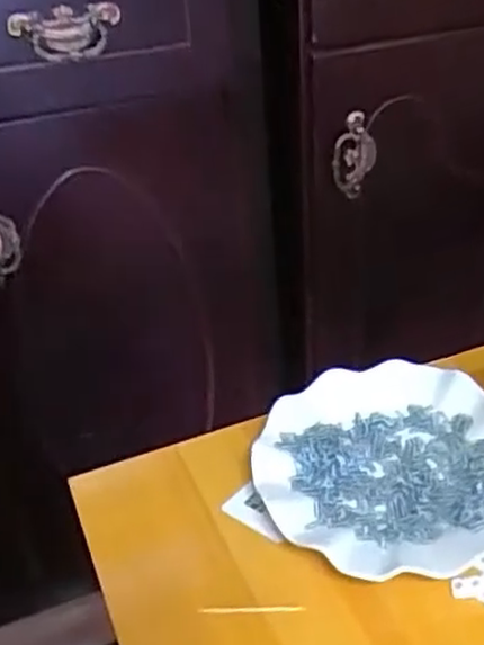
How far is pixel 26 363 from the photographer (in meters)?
0.851

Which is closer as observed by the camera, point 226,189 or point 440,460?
point 440,460

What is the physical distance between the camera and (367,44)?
29.96 inches

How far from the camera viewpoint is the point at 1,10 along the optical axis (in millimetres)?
660

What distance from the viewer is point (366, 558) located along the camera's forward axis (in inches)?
17.73

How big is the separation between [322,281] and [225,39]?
0.330 m

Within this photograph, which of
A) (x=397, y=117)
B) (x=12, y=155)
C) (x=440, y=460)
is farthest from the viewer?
(x=397, y=117)

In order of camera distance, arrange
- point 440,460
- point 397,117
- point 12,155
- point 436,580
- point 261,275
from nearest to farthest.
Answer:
1. point 436,580
2. point 440,460
3. point 12,155
4. point 397,117
5. point 261,275

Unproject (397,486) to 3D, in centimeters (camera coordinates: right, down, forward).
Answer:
(10.1, 10.6, 50.1)

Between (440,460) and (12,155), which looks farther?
(12,155)

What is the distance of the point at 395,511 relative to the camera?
484mm

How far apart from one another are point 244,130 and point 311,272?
217 millimetres

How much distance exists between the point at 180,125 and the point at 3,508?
0.470 m

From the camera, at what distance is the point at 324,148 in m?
0.826

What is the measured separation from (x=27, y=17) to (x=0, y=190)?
15.4 cm

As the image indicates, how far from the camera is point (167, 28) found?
71.2cm

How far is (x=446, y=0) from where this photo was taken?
2.482 ft

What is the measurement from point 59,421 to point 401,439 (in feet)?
1.546

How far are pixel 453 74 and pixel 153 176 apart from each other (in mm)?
316

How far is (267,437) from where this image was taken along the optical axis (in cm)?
53.2

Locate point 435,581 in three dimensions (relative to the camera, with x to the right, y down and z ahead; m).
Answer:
(0.111, 0.148, 0.443)

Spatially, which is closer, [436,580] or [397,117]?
[436,580]

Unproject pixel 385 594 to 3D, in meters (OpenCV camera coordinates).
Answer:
(0.082, 0.155, 0.443)
